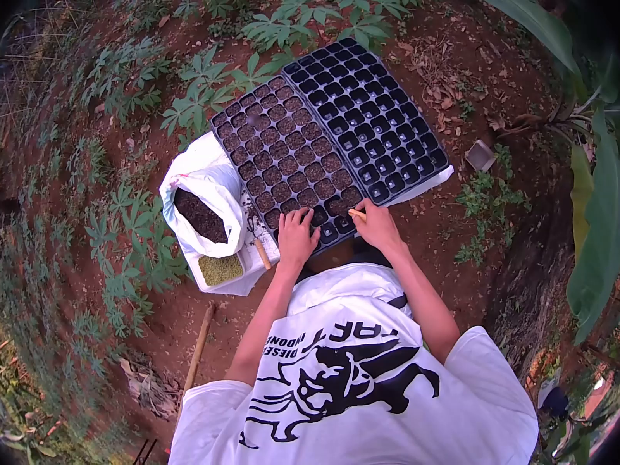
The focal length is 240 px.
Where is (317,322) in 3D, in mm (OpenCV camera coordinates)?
(13, 144, 363)

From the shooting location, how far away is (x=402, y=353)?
263 mm

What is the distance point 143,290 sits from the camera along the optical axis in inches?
54.40

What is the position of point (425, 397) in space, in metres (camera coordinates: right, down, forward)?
(0.121, 0.167, 0.180)

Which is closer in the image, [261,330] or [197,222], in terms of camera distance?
[261,330]

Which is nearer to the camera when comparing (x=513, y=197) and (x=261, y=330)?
(x=261, y=330)

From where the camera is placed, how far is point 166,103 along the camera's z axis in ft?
4.455

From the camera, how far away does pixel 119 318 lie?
112.8cm

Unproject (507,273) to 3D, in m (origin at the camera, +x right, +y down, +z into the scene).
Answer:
(1.451, 0.286, 1.275)

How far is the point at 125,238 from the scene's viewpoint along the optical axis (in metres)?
1.509

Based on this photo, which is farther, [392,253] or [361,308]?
[392,253]

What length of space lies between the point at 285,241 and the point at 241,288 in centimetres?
37.9

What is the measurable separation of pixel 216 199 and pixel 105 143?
6.392ft

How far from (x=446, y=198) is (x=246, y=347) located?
135.9cm

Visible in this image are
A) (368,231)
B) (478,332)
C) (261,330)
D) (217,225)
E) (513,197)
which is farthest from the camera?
(513,197)

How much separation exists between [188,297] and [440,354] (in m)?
1.669

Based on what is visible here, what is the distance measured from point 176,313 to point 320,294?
1.598m

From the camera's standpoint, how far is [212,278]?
686 millimetres

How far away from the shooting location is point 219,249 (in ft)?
1.879

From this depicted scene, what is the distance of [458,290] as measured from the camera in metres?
1.498

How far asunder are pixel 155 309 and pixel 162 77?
1.854m

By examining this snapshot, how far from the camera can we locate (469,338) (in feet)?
0.873

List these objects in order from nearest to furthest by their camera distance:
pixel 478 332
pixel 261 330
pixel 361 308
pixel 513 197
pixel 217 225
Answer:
pixel 478 332, pixel 361 308, pixel 261 330, pixel 217 225, pixel 513 197
